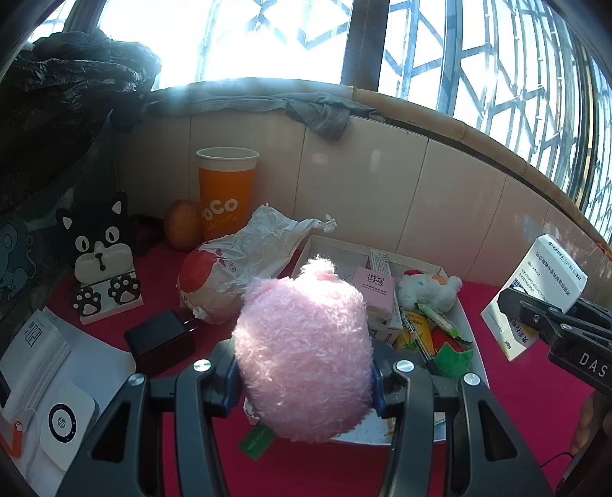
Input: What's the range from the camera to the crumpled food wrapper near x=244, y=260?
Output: It's about 23.8 centimetres away.
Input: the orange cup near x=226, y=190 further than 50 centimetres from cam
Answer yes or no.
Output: No
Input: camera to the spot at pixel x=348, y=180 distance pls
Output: I'd estimate 35.8 centimetres.
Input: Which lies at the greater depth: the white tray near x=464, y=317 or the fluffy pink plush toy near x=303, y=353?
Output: The white tray is farther.
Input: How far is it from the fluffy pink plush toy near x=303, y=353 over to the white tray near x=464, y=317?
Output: I get 30.6 centimetres.
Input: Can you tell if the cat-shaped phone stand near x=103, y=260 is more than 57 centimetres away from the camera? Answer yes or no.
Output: No
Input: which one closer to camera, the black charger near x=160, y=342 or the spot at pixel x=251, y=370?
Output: I'd say the spot at pixel x=251, y=370.
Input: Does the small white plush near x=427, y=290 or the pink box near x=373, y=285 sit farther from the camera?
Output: The small white plush is farther.
